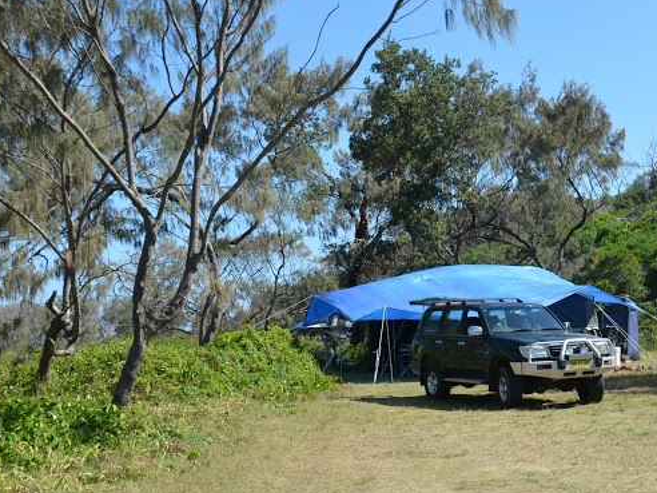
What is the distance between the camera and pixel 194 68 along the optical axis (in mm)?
13768

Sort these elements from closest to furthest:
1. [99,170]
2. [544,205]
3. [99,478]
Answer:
[99,478], [99,170], [544,205]

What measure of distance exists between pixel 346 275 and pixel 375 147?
466 cm

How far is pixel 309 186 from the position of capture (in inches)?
1222

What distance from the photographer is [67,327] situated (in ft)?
50.2

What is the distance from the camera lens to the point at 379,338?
24003 millimetres

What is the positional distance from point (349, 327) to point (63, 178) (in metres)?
12.0

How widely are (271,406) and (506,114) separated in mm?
22924

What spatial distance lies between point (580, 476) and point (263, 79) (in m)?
14.4

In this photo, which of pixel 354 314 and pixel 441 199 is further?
pixel 441 199

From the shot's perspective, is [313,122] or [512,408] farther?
[313,122]

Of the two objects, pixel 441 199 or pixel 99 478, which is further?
pixel 441 199

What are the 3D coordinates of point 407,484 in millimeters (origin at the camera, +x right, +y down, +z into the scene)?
(706, 2106, 8717)

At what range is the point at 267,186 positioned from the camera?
26388 millimetres

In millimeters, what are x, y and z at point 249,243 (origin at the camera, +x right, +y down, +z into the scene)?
(-2421, -74, 30747)

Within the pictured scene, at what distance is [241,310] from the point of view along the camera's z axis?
117 ft

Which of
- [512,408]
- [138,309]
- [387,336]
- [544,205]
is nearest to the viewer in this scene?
[138,309]

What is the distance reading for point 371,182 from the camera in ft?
112

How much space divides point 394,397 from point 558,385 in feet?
12.7

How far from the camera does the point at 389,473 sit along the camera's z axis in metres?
9.35

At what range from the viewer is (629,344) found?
2687cm

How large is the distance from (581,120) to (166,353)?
2517 cm

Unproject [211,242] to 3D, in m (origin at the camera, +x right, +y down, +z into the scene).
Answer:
(-3.34, -0.11, 28.85)
